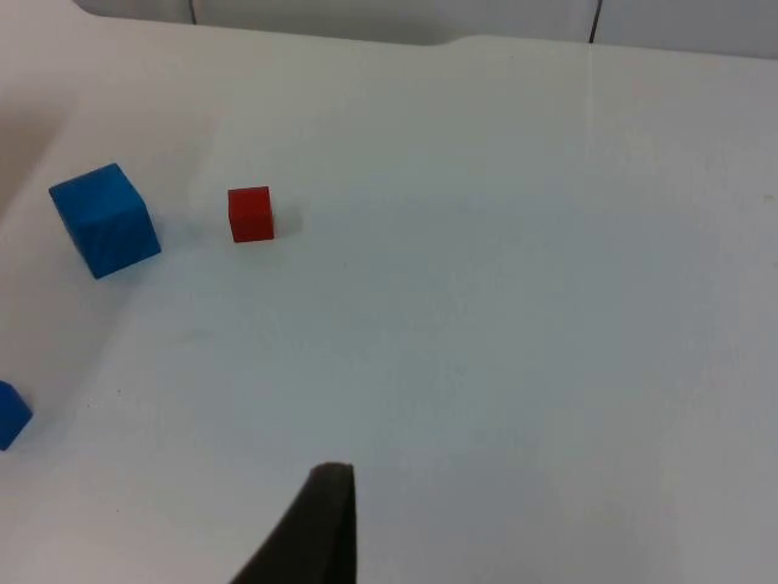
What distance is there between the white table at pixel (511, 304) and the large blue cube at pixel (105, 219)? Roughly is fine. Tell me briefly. Estimated: 0.28 m.
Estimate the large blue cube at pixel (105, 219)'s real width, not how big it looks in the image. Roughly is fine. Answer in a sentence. That'd be about 0.05 m.
